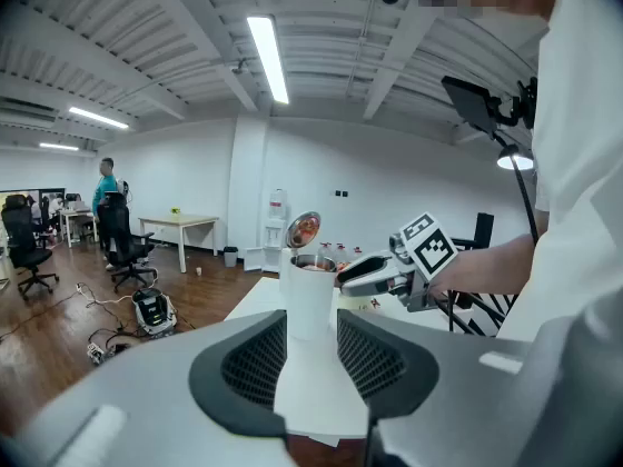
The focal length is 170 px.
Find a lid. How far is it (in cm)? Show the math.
Pixel: (303, 231)
Edge pixels: (287, 246), (319, 214)
Apparent size = sqrt((319 - 287)^2 + (246 - 214)^2) = 45 px
Real size: about 12.9 cm
Distance = focal length * real size / apparent size = 170 * 12.9 / 45 = 48.7 cm
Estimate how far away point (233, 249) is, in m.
2.670
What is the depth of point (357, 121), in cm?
258.7
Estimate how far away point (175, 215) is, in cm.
243.8
